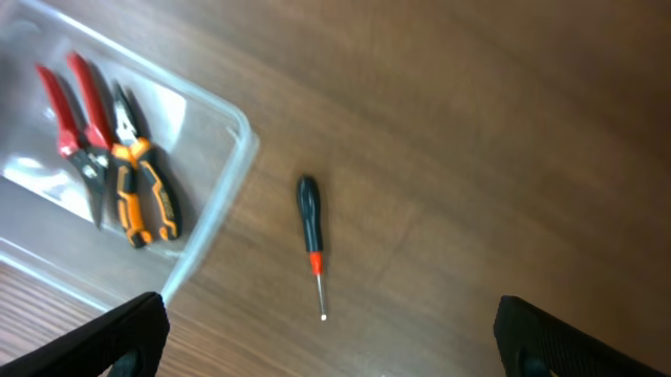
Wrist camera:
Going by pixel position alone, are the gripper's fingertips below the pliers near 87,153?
Yes.
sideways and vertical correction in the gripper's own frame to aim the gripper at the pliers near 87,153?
0.240 metres to the left; 0.035 metres down.
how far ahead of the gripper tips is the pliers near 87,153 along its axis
0.239 metres.
